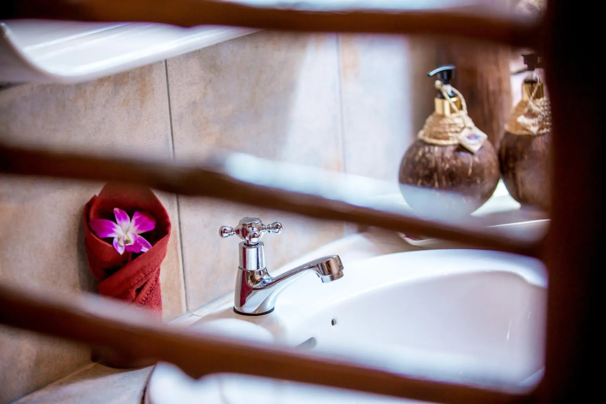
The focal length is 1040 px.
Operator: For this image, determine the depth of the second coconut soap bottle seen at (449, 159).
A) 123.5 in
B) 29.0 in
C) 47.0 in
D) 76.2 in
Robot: C
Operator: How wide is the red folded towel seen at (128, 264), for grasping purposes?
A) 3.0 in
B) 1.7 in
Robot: A
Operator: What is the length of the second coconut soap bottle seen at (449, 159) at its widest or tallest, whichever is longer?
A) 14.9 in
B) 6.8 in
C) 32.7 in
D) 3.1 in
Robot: B
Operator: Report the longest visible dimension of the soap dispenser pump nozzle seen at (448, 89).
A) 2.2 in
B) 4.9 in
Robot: A
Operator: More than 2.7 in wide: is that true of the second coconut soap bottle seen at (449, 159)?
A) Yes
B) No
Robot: A
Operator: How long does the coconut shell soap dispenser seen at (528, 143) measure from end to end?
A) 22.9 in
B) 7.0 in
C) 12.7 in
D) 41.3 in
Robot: B
